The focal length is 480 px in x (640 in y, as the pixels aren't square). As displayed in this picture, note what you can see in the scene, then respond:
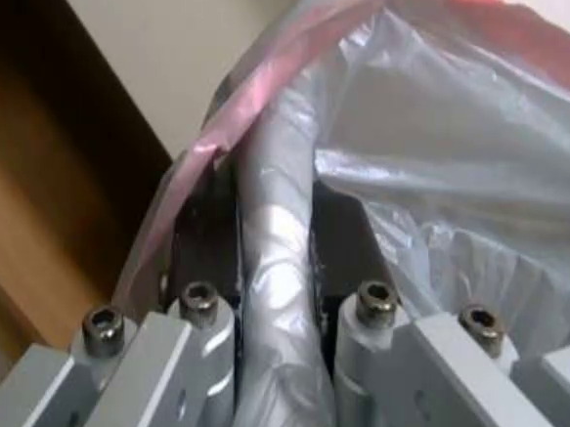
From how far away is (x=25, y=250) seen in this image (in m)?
0.449

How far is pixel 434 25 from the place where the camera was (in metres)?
0.159

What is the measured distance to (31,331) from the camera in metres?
0.434

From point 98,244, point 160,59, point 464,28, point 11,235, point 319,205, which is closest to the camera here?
point 319,205

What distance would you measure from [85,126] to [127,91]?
301 millimetres

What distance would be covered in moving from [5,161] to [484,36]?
1.525 ft

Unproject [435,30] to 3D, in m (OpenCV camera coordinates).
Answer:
(0.048, -0.044, 0.159)

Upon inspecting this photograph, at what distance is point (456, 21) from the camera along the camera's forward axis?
159 millimetres

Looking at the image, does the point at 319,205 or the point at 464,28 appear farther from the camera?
the point at 464,28

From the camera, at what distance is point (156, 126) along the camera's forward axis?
1.111 feet

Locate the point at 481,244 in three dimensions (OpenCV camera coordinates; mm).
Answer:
(69, 8, 182)

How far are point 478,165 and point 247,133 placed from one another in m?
0.087

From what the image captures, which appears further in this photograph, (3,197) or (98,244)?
(98,244)

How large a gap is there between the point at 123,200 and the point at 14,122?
0.158 metres

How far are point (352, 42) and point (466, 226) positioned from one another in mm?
67

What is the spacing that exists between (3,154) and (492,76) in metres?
0.469

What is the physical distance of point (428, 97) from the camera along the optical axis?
0.166 meters

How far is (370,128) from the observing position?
6.56 inches

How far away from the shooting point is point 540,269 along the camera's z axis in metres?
0.182

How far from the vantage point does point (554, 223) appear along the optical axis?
0.180 m

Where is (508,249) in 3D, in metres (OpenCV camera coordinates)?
(0.079, 0.009, 0.182)

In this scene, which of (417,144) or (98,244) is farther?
(98,244)

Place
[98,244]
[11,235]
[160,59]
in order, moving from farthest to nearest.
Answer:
[98,244] → [11,235] → [160,59]
